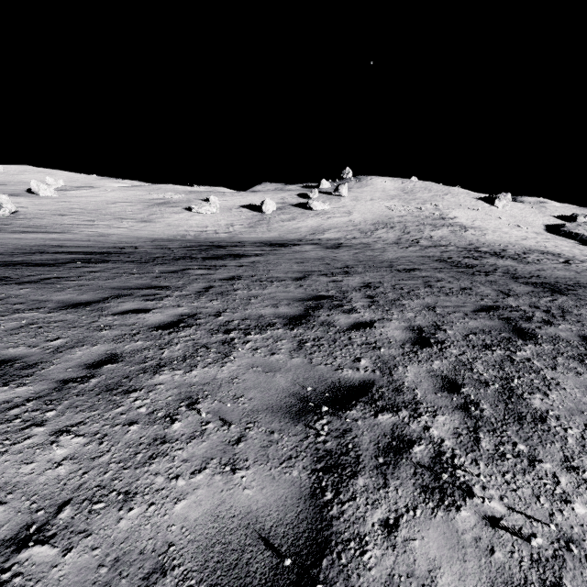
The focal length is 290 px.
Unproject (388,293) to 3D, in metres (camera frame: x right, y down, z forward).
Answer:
(2.61, -0.01, 8.05)

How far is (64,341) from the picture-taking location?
3.96 m

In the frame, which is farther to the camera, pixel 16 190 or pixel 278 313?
pixel 16 190

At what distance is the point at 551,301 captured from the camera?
26.7ft

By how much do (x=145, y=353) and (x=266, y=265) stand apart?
8.51m

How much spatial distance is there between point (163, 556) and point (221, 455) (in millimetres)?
712

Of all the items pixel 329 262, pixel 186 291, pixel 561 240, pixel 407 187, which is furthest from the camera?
pixel 407 187

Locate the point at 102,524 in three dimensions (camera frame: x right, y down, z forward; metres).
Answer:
(-1.13, 1.37, 1.74)

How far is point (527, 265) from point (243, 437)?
19.7 meters

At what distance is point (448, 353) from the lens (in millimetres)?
4344

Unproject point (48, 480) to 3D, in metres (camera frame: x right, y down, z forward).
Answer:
(-1.66, 1.26, 1.99)

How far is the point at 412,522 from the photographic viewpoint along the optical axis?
6.10ft

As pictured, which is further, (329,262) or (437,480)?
(329,262)

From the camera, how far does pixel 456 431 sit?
2684 millimetres

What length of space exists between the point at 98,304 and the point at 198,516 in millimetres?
5014

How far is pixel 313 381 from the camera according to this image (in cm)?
337

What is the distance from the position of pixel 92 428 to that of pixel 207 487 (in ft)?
3.93

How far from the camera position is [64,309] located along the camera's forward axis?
5195 mm

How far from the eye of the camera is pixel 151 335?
436cm

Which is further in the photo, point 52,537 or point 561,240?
point 561,240

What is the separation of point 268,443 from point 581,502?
2.27 m

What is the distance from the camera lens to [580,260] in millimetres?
21469

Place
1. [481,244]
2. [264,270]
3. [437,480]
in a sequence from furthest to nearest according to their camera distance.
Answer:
1. [481,244]
2. [264,270]
3. [437,480]
